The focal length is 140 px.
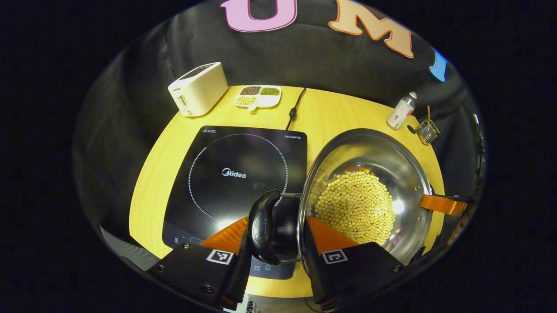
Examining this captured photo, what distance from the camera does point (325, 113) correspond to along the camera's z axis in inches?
15.40

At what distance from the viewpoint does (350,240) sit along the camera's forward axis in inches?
3.24

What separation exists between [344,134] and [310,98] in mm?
336

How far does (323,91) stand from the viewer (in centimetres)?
46.3

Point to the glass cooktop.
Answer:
[234,174]

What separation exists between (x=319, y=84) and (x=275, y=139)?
0.365 meters

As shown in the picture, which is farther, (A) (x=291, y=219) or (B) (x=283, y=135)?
(B) (x=283, y=135)

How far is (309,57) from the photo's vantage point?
344 mm

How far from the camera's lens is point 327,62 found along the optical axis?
0.345 m

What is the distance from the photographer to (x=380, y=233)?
0.150m

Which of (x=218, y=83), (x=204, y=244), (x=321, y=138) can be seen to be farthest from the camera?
(x=218, y=83)

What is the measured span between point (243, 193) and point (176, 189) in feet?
0.480

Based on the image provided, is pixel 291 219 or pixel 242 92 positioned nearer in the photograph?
pixel 291 219

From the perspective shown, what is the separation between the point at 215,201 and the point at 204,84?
0.382 m

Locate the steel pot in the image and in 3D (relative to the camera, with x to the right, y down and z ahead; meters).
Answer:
(392, 174), at (0.220, 0.033, 0.201)

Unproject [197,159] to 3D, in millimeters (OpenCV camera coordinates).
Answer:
(-170, 2, 256)

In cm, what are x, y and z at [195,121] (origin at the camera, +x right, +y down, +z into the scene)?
(-27.6, -14.1, 38.5)

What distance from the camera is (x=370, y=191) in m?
0.197

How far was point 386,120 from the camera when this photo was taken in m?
0.382
